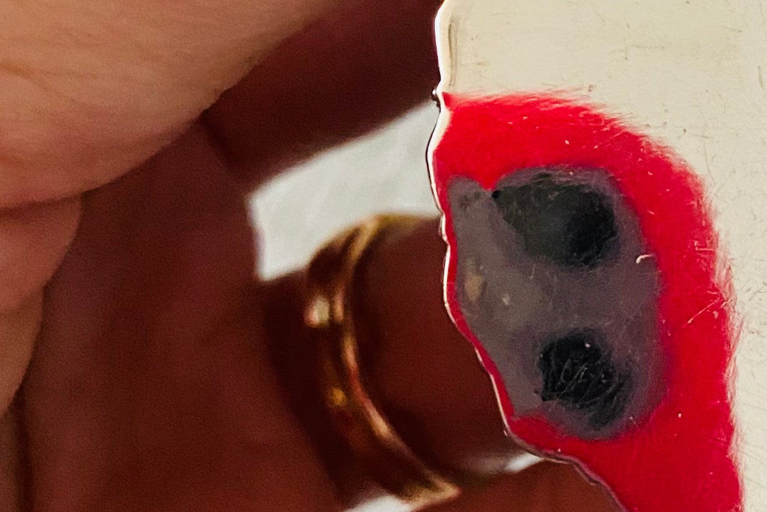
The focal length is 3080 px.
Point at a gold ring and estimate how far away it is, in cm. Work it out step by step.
Position in the image: (349, 374)
Edges: (326, 238), (406, 504)
Span in pixels = √((406 − 326)² + (504 − 238)²) = 278 px
Real span ≈ 1.7 cm
Depth = focal length × real span / span in pixels = 3080 × 1.7 / 278 = 18.8 cm
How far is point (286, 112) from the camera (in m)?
0.20
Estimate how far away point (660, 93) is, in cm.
14.4
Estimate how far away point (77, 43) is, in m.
0.14
